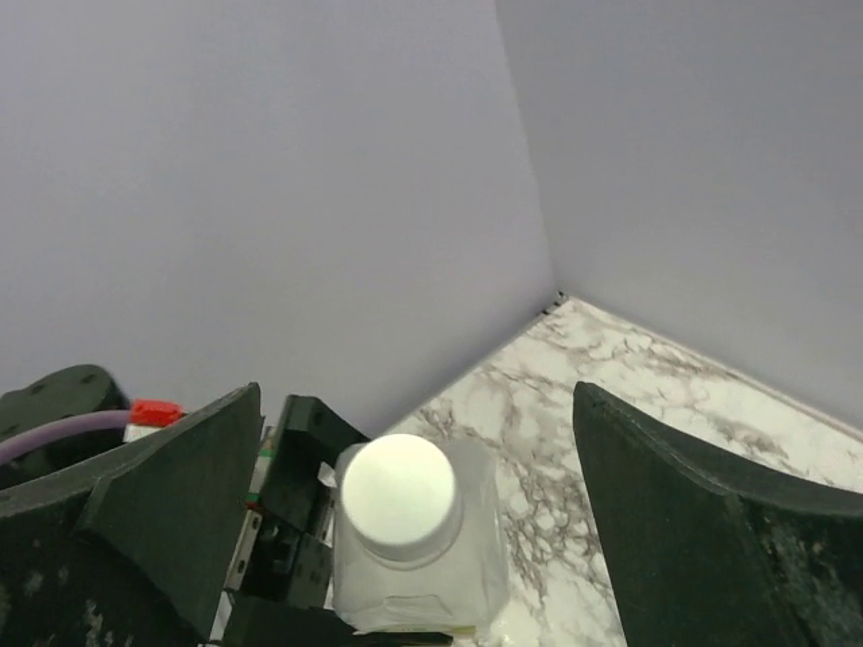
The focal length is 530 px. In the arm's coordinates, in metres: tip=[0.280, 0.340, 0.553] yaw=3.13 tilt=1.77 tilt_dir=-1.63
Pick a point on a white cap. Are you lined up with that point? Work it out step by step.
White cap: at (399, 488)
Where the gripper would land if lowered straight down: (461, 506)
Gap right in the picture ≈ -0.018 m
Gap up in the picture ≈ 0.001 m
Picture right, in the arm's axes = (cos(yaw), sin(yaw)) = (cos(3.13), sin(3.13)) = (-1.000, 0.012)
Picture up, in the arm's axes = (-sin(yaw), cos(yaw)) = (-0.012, -1.000)
Move = gap right · picture right + gap up · picture up = -0.018 · (-1.000, 0.012) + 0.001 · (-0.012, -1.000) = (0.018, -0.001) m
Goal = tip + move = (0.280, 0.340) + (0.018, -0.001) = (0.298, 0.339) m
Distance to move = √(0.018² + (-0.001)²) = 0.018 m
Lined up (within 0.02 m)? 0.018 < 0.02, so yes
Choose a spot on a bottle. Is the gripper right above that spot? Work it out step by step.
Bottle: at (418, 542)
Where the gripper would land if lowered straight down: (461, 506)
Gap right in the picture ≈ -0.014 m
Gap up in the picture ≈ -0.013 m
Picture right, in the arm's axes = (cos(yaw), sin(yaw)) = (cos(3.13), sin(3.13)) = (-1.000, 0.012)
Picture up, in the arm's axes = (-sin(yaw), cos(yaw)) = (-0.012, -1.000)
Move = gap right · picture right + gap up · picture up = -0.014 · (-1.000, 0.012) + (-0.013) · (-0.012, -1.000) = (0.014, 0.013) m
Goal = tip + move = (0.280, 0.340) + (0.014, 0.013) = (0.294, 0.353) m
Distance to move = √(0.014² + 0.013²) = 0.019 m
Lined up (within 0.02 m)? 0.019 < 0.02, so yes
